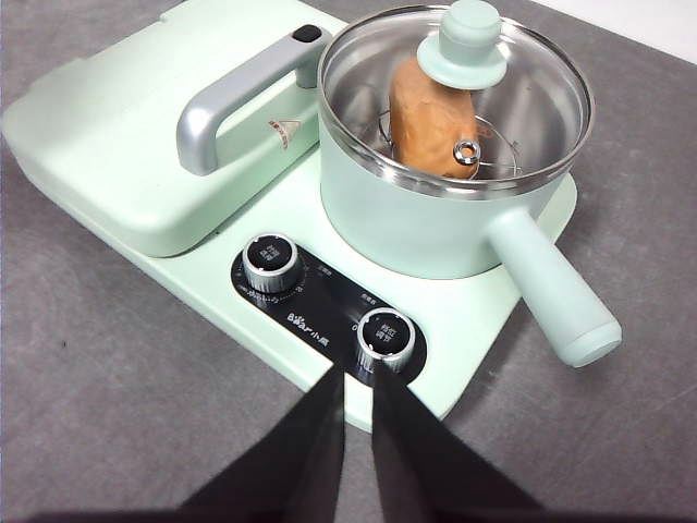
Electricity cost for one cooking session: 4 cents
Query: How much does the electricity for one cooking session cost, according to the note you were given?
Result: The electricity for one cooking session costs 4 cents.
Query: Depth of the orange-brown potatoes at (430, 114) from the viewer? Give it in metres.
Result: Approximately 0.29 m.
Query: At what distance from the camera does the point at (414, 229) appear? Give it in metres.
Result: Approximately 0.28 m.
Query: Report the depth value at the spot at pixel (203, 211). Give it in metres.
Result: Approximately 0.31 m.
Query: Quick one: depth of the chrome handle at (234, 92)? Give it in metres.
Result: Approximately 0.30 m.
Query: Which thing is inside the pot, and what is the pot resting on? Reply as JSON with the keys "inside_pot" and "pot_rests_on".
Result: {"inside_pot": "orange-brown lumpy object", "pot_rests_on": "mint-green appliance base"}
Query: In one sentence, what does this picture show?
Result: It shows a mint-green countertop cooking appliance with a lidded pot on one side and a closed cover with a silver handle on the other, seen from above my gripper.
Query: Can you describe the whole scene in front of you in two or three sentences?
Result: A mint-green kitchen appliance sits on a dark grey surface, with two silver-rimmed black knobs on a black panel at its front. On one side is a closed mint-green lid with a silver handle, and on the other is a pot with a see-through lid and an orange-brown object inside. The dark tips of my gripper show at the bottom of the view.
